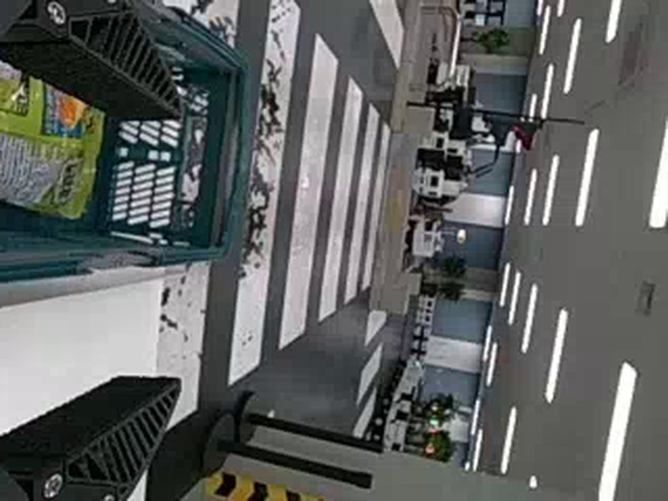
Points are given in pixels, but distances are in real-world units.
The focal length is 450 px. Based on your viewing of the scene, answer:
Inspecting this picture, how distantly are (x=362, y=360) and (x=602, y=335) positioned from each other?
339.9 cm

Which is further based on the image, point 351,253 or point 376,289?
point 376,289

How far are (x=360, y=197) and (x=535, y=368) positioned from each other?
14.343ft

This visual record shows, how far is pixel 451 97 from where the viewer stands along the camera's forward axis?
8222 mm

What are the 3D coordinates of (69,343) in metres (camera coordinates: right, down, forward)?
(-0.284, 0.100, 0.495)

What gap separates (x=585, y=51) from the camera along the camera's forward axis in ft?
22.418

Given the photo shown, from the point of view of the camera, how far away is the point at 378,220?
6.430 metres

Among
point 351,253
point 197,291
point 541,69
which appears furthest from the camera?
point 541,69

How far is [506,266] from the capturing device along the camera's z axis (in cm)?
1242.6

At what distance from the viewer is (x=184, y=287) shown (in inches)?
80.04

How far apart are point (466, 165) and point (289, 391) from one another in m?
7.904

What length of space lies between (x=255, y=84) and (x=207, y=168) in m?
2.050

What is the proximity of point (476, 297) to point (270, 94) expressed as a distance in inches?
490.77

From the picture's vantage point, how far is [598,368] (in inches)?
172.55

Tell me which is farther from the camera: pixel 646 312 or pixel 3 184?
pixel 646 312

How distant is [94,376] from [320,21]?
3075 millimetres

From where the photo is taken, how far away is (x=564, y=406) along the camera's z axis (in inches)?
207.42

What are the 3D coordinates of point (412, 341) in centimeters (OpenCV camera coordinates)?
(248.0, 286.3, 1422.2)

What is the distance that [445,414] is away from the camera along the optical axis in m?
10.236

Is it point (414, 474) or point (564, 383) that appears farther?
point (564, 383)

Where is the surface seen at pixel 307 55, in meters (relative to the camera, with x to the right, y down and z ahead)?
(-0.169, -1.286, 2.970)

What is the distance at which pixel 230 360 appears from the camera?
2.579m

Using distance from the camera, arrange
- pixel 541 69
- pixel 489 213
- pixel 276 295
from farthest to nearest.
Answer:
pixel 489 213 → pixel 541 69 → pixel 276 295
